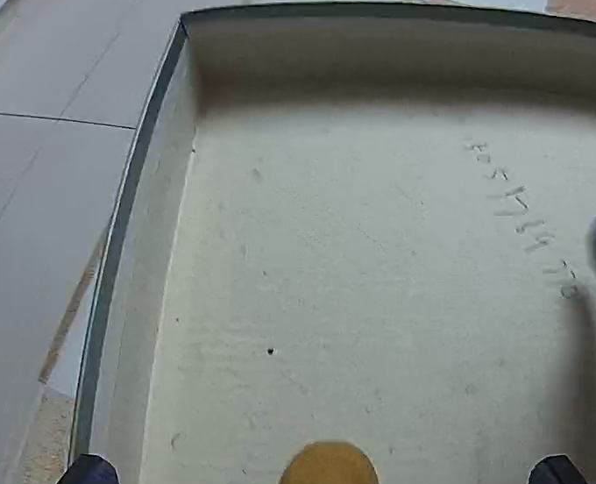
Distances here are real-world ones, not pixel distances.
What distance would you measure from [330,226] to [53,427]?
0.350ft

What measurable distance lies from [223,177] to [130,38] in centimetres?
111.5

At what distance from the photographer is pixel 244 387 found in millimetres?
144

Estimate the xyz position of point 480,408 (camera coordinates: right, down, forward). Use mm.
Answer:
(48, 43, 132)

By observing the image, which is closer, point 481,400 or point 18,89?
point 481,400

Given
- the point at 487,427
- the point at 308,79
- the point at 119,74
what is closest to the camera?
the point at 487,427

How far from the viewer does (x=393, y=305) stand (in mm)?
148

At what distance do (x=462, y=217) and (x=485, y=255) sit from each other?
0.014 m

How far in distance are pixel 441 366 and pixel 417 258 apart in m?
0.033

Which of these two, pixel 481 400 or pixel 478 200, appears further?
pixel 478 200

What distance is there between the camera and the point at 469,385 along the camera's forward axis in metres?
0.135

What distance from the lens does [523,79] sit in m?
0.179

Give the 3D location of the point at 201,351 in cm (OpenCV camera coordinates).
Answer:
(-2.8, 3.1, 15.1)

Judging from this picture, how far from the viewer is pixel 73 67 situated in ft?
3.687

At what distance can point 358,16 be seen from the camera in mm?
171

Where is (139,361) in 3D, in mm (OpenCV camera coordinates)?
(-43, 31, 139)

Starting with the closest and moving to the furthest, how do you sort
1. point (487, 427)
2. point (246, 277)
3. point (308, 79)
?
point (487, 427) < point (246, 277) < point (308, 79)

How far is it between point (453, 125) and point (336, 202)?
4.9 centimetres

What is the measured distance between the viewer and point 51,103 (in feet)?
3.543

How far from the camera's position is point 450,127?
0.174 m

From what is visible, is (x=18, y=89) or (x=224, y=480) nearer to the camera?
(x=224, y=480)

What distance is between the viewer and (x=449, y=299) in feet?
0.481

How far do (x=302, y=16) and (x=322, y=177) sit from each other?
5.7 cm
